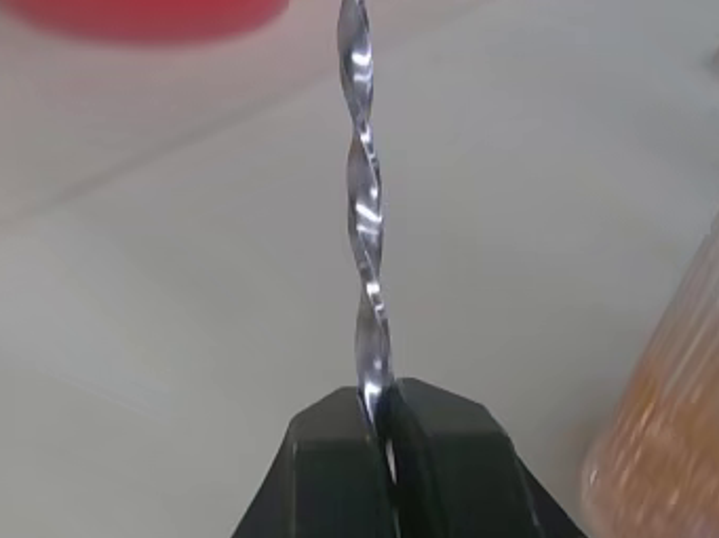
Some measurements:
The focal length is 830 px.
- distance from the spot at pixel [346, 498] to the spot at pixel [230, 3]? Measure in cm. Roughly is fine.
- It comes to 36cm.
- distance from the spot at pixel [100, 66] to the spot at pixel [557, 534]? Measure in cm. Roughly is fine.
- It comes to 39cm.
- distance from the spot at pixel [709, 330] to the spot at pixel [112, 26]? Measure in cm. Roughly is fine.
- It comes to 30cm.
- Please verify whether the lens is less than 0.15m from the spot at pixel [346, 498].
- Yes
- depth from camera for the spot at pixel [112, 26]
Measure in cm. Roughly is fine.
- It's 38cm away.
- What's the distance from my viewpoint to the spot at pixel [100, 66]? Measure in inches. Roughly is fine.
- It's about 16in away.
